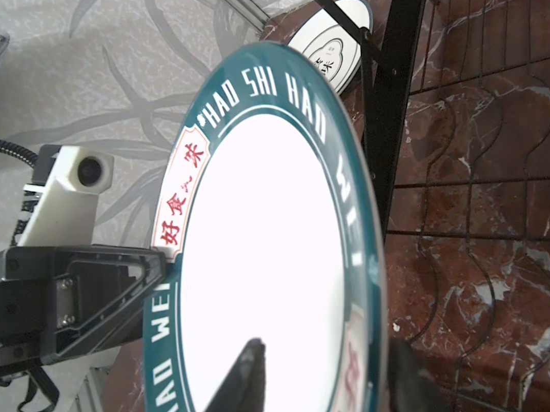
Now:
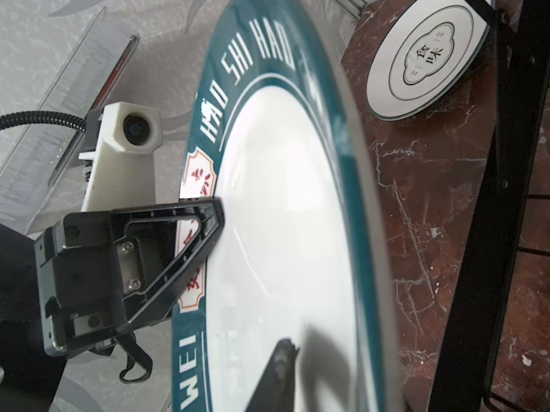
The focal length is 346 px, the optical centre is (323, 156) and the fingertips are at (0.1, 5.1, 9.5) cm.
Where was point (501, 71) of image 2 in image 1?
[367, 82]
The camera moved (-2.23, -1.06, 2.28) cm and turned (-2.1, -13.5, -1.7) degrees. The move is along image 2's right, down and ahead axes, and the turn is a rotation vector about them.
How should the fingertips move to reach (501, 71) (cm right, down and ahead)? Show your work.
In image 1: (367, 82)
Lens distortion: small
Without the rotation = (367, 82) rotated by (2.1, 13.5, 1.7) degrees = (457, 66)
Shift in x = 457 − 501 = -44 px
Pixels from centre = 457 − 323 = 134 px
Depth = (focal length × move right − pixels from centre × move ahead) ÷ shift = (346 × (-2.23) − 134 × 2.28) ÷ (-44) = (-771.58 − 305.52) ÷ (-44) = -1077.1 ÷ (-44) = 24.5 cm
Right of the camera ≈ 12.6 cm
Down from the camera ≈ -5.6 cm
Offset = (right, down, depth) − fingertips = (12.6, -5.6, 24.5) − (0.1, 5.1, 9.5) = (12.5, -10.7, 15.0) cm
Between the fingers? no
